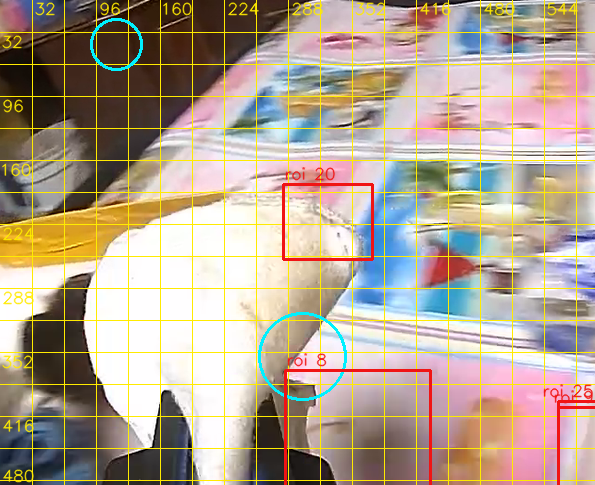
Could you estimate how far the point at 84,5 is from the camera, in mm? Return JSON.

{"estimate_mm": 1465}

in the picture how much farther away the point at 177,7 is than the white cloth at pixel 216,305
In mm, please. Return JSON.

{"estimate_mm": 1330}

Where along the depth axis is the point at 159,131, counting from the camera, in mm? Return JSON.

{"estimate_mm": 491}

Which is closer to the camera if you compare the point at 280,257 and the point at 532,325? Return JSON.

{"estimate": "point at 280,257"}

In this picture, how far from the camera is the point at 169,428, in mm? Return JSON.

{"estimate_mm": 95}

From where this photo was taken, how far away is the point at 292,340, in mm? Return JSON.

{"estimate_mm": 113}

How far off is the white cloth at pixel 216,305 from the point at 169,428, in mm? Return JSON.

{"estimate_mm": 26}

